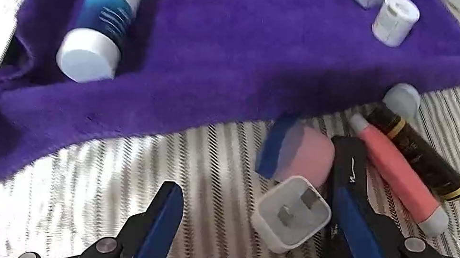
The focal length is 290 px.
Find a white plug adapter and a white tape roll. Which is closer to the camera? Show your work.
White plug adapter: pixel (294, 213), depth: about 11.5 cm
White tape roll: pixel (396, 20), depth: about 19.1 cm
Depths: 11.5 < 19.1
Closer: white plug adapter
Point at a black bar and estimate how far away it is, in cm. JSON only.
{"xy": [348, 177], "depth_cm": 14.3}
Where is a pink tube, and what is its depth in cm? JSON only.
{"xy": [398, 175], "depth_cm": 14.7}
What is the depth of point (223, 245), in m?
0.128
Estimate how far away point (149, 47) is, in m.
0.178
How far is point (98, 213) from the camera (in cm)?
12.6
